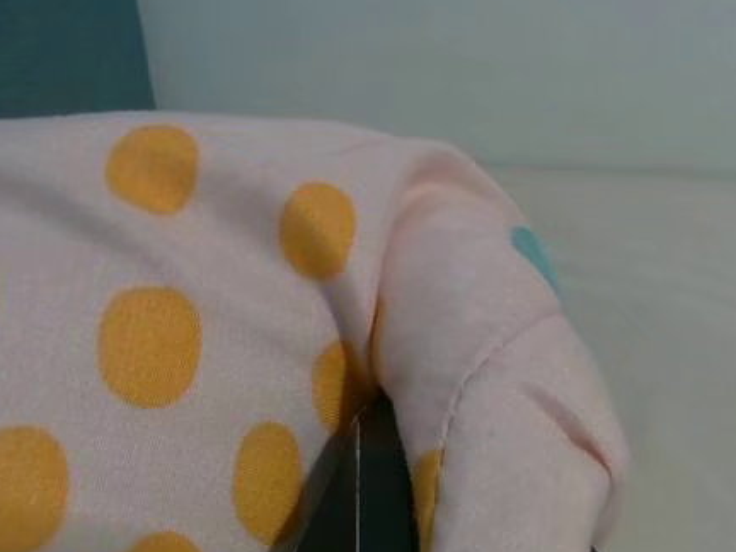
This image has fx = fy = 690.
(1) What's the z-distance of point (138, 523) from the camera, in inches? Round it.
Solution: Around 3 inches.
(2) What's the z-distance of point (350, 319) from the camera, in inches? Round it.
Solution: Around 4 inches.
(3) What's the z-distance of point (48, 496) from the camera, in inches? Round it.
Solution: Around 3 inches.
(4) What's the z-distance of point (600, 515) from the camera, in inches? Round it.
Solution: Around 3 inches.
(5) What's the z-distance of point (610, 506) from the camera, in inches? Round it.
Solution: Around 3 inches.
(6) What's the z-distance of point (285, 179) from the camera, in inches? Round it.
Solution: Around 4 inches.
